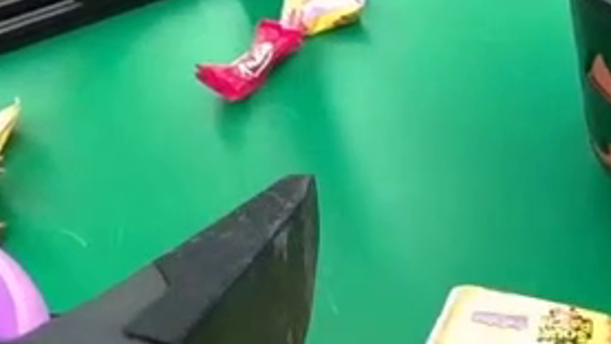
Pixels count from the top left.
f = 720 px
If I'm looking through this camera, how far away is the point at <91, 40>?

60.4 centimetres

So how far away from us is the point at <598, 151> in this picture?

32.3 centimetres

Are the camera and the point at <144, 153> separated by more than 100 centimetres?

no

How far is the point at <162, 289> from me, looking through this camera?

7.4 centimetres

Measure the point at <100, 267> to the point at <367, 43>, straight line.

22.8 centimetres

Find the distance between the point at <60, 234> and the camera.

43.9 centimetres

